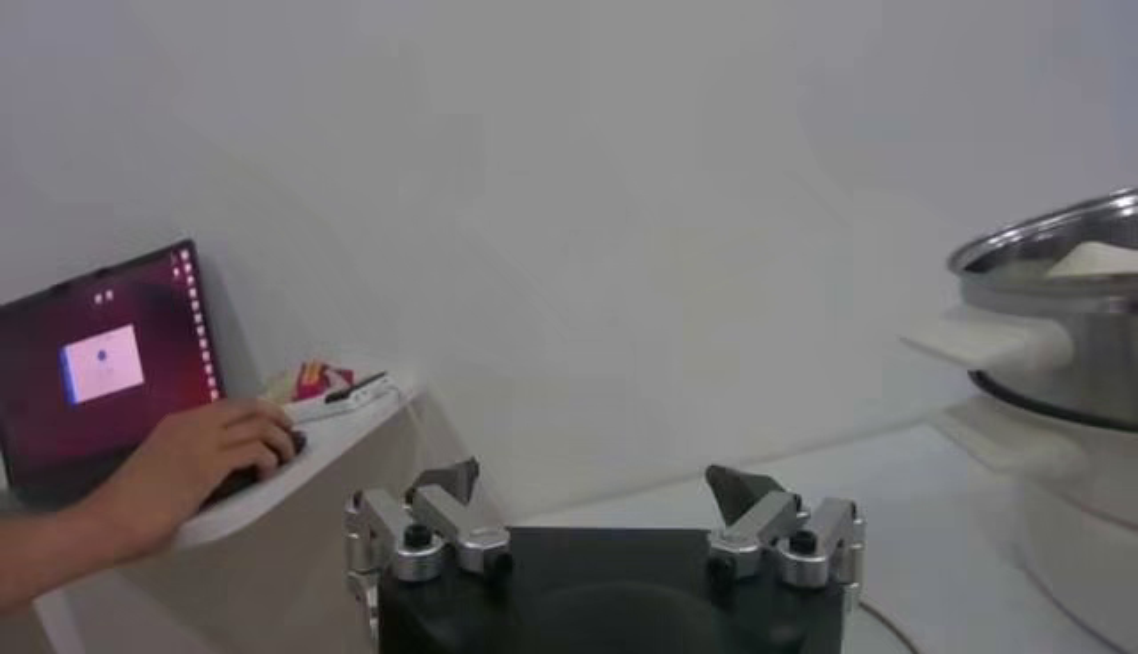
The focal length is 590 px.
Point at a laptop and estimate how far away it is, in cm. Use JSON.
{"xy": [109, 361], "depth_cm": 72.7}
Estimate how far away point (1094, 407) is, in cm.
27.7
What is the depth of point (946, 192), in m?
0.596
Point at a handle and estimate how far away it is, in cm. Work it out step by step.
Pixel: (982, 340)
Edge pixels: (917, 329), (1072, 354)
Size in the image = sqrt((1072 - 917)^2 + (354 - 329)^2) = 157 px
True size ≈ 8.0 cm
Distance from the camera = focal length * true size / size in the image = 590 * 8.0 / 157 = 30.1 cm
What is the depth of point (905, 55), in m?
0.575
